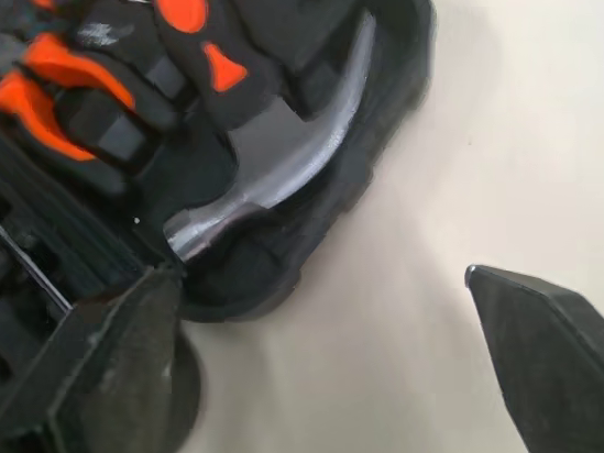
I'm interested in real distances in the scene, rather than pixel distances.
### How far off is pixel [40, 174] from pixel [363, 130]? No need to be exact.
Straight-line distance, pixel [363, 130] to pixel [40, 174]: 13 cm.

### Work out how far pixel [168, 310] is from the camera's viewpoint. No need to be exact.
In camera coordinates, pixel [168, 310] has a depth of 9 cm.

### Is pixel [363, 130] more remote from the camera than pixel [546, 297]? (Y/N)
Y

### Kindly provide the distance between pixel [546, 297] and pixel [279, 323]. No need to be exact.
A straight line from pixel [546, 297] to pixel [279, 323] would be 10 cm long.

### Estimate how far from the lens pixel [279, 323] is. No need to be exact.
Looking through the camera, pixel [279, 323] is about 16 cm away.

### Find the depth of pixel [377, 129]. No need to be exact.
The camera's distance to pixel [377, 129] comes out to 15 cm.

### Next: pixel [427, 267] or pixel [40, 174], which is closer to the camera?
Between pixel [427, 267] and pixel [40, 174], the one closer to the camera is pixel [427, 267].

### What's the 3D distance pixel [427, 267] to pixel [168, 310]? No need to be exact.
The distance of pixel [427, 267] from pixel [168, 310] is about 9 cm.

